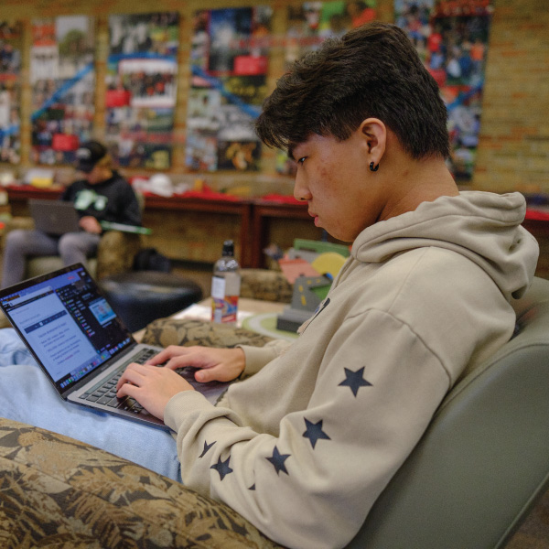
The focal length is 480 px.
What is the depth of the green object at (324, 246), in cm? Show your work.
Endpoints: (293, 244), (349, 250)
True span ≈ 21.4 cm
Span in pixels = sqrt((349 - 293)^2 + (250 - 244)^2) = 56 px
Distance = focal length * true span / span in pixels = 480 * 21.4 / 56 = 183.4 cm
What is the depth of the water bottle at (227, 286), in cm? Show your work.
Endpoints: (228, 240), (223, 323)
True span ≈ 28.3 cm
Span in pixels = sqrt((228 - 223)^2 + (323 - 240)^2) = 83 px
Distance = focal length * true span / span in pixels = 480 * 28.3 / 83 = 163.7 cm
